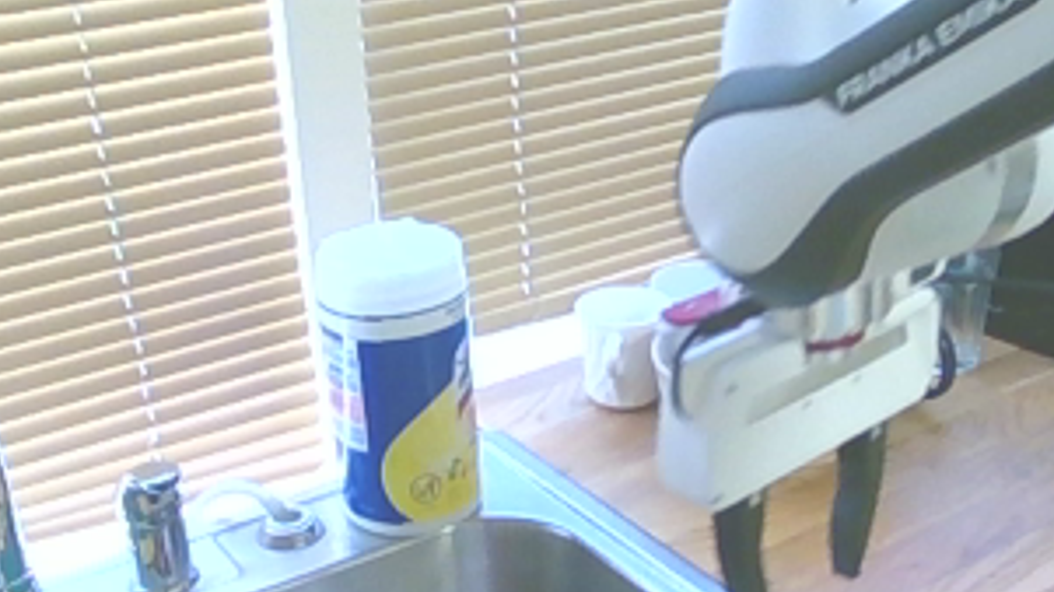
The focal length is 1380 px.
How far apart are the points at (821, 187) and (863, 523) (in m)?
0.325
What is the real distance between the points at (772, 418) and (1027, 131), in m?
0.262
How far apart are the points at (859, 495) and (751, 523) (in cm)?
9.5
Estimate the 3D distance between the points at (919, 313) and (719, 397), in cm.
16.1
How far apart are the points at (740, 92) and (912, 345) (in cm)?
27.1
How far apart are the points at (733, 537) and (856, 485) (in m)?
0.098
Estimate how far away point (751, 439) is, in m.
0.687
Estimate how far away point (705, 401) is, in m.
0.660
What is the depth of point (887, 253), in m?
0.549
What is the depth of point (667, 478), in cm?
68.6
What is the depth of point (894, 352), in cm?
75.2
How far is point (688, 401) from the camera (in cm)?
66.6
